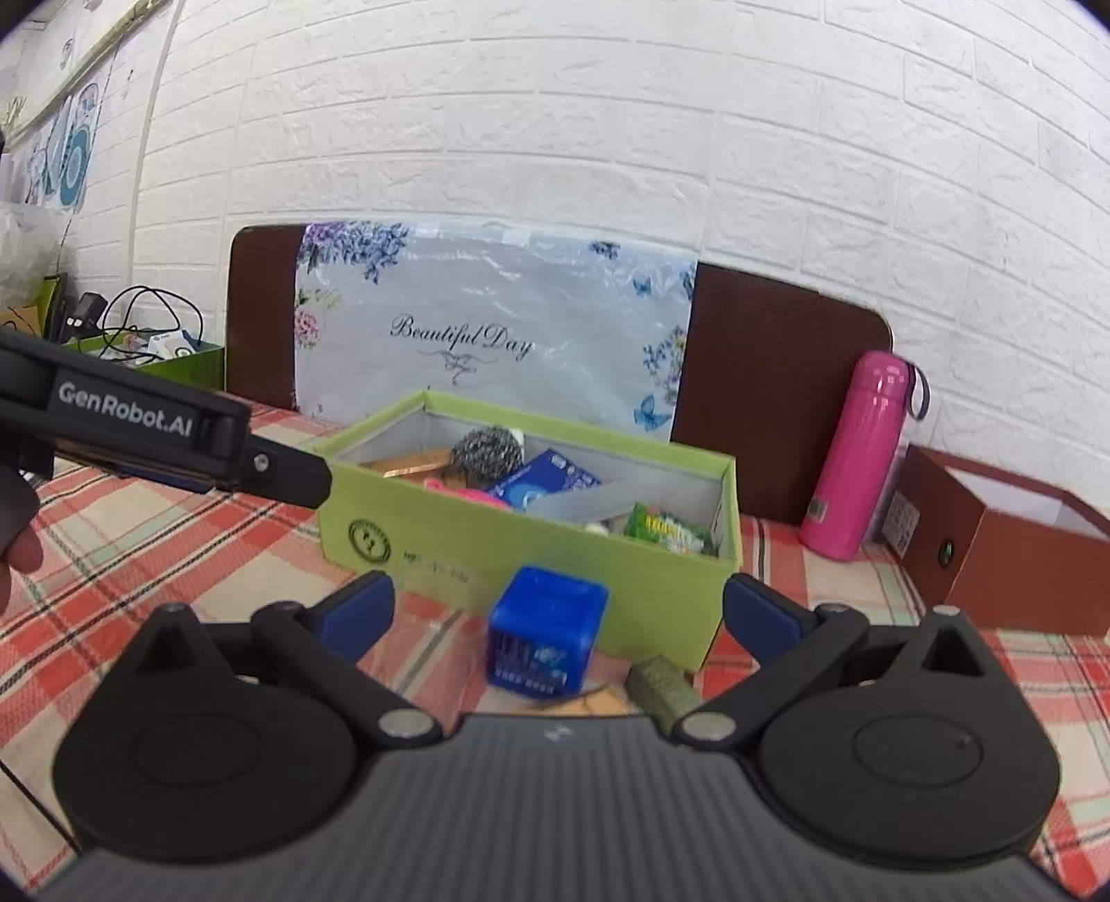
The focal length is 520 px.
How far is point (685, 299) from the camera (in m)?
0.478
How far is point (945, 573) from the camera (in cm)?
33.7
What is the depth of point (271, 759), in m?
0.044
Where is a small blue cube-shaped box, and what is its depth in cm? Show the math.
Position in the image: (545, 635)
Opposite edges: (489, 619), (593, 649)
Size in pixels = √((593 - 489)² + (649 - 619)²) = 108 px
True size ≈ 5.5 cm
Distance from the camera = focal length × true size / size in pixels = 520 × 5.5 / 108 = 26.5 cm
